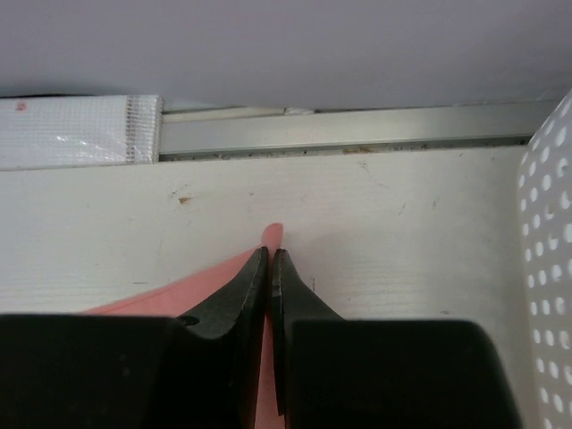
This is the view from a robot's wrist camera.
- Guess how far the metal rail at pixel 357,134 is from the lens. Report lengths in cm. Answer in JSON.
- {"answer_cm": 20.2}
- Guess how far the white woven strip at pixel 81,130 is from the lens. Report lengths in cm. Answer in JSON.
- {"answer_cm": 20.4}
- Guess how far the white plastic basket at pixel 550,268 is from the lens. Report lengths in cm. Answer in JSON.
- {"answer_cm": 12.8}
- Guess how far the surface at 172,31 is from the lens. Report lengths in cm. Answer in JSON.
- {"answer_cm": 16.0}
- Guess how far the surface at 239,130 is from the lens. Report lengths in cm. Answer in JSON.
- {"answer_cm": 20.8}
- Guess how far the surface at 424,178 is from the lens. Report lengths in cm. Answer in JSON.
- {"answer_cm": 17.7}
